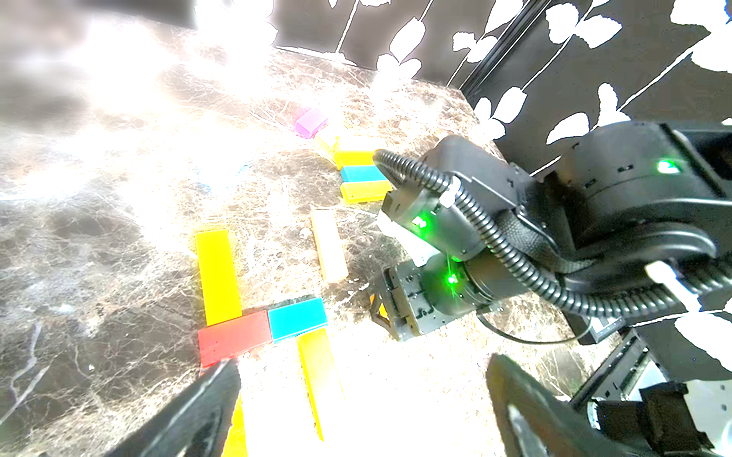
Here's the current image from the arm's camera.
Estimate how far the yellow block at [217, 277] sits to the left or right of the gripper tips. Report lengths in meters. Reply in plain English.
Best guess: 0.142 metres to the left.
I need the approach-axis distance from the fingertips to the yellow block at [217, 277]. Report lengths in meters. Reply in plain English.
Roughly 0.144 metres ahead of the tips.
